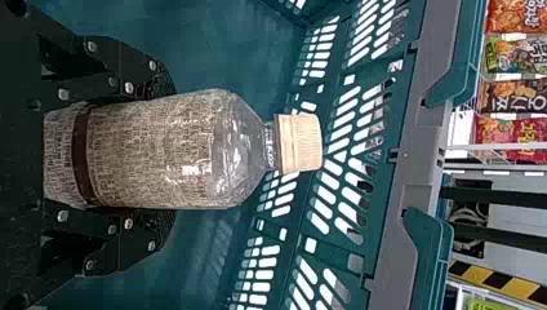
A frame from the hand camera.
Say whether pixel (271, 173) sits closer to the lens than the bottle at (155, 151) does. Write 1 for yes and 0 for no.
0
